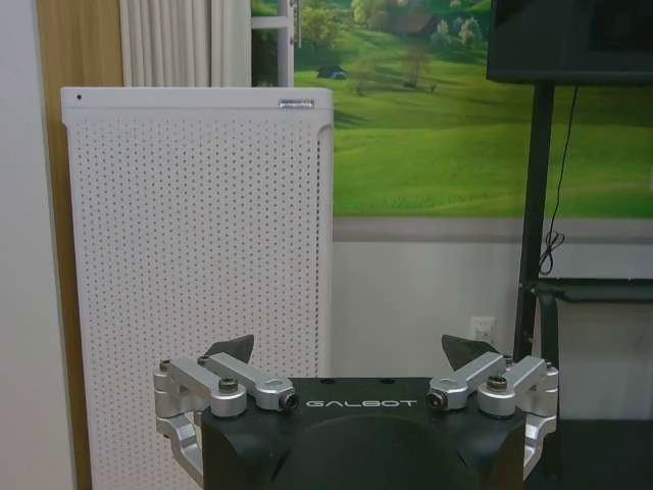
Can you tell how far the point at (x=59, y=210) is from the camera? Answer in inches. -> Somewhere near 36.0 in.
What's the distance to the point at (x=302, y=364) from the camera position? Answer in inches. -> That's 34.9 in.
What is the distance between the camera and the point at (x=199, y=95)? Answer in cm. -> 81.8 cm, roughly.
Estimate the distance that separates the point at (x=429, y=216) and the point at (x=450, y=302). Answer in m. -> Approximately 0.309 m.
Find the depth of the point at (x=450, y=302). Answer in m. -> It's roughly 1.394 m from the lens.
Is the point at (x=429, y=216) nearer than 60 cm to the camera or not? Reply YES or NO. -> NO
